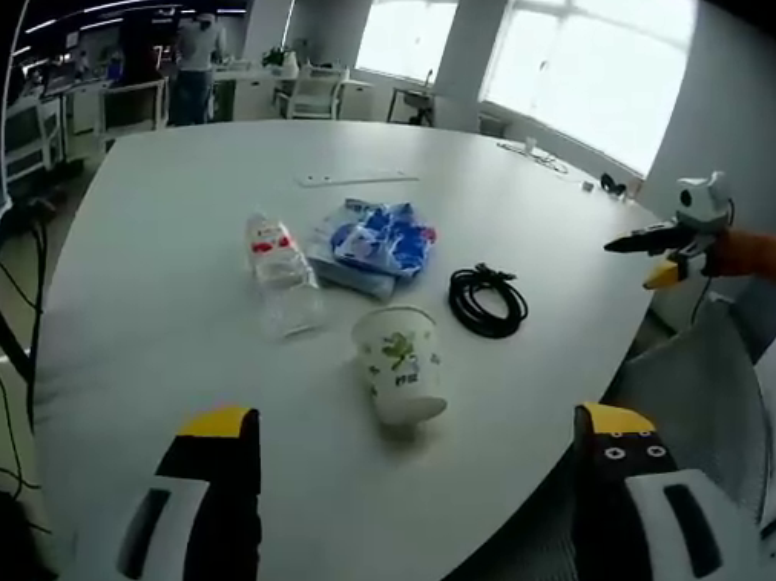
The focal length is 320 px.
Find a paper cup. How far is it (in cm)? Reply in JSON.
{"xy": [401, 365], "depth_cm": 22.8}
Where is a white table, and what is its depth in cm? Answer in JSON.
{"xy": [163, 212], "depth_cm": 38.3}
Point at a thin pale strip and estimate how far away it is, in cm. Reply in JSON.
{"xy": [358, 178], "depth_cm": 65.0}
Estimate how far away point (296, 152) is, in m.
0.719
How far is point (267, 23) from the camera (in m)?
4.006
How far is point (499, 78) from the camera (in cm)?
264.7
